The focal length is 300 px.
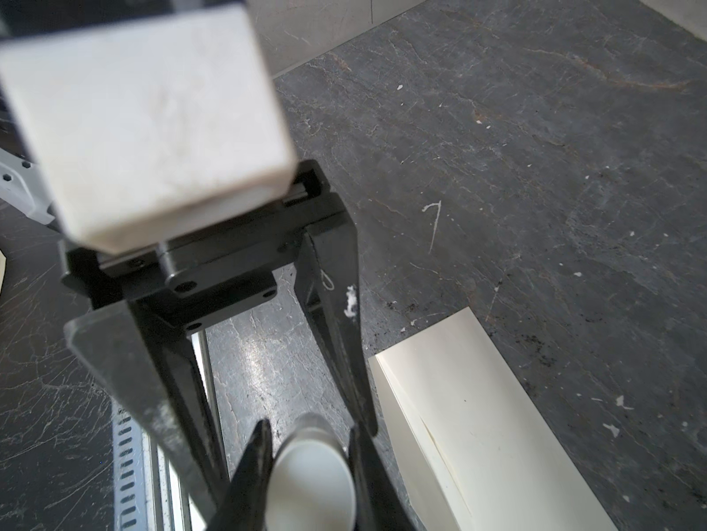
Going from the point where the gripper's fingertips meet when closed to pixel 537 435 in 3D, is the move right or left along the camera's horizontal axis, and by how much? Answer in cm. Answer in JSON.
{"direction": "right", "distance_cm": 17.5}

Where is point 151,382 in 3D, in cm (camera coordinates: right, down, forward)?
(-7.0, 3.8, 9.4)

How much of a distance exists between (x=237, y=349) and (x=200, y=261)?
27.1 cm

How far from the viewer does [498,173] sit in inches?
15.51

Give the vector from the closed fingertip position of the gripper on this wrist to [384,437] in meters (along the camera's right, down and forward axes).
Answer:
(0.042, 0.107, 0.205)

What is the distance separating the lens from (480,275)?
349 millimetres

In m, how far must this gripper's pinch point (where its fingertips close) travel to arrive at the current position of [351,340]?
0.037

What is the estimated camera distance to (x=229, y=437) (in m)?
0.309

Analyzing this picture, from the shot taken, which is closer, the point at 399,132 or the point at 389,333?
the point at 389,333

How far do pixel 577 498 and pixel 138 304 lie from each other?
35.2 cm

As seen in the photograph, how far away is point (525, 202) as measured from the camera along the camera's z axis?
0.376 meters

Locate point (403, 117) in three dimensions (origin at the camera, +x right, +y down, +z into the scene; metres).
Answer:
(0.068, -0.202, 0.447)

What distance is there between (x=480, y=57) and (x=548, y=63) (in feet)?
0.286

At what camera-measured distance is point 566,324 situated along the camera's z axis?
32.3cm

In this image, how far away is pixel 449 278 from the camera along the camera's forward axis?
0.350m

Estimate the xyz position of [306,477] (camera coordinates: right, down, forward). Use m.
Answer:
(-0.012, 0.048, 0.071)

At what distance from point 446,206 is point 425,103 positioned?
0.546ft

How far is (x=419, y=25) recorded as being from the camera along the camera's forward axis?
1.693 ft

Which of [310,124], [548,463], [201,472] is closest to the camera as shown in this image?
[201,472]

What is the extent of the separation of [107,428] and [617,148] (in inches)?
26.58

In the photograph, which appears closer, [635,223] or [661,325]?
[661,325]

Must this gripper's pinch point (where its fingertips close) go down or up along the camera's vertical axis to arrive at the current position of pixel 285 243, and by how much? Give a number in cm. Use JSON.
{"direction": "up", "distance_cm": 5.9}

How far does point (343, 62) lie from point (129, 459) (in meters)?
0.614

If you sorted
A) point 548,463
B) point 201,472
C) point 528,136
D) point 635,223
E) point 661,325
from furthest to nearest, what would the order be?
point 528,136, point 635,223, point 661,325, point 548,463, point 201,472

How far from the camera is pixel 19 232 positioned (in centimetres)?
45.0

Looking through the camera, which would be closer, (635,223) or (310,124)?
(635,223)

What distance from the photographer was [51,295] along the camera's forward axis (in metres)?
0.396
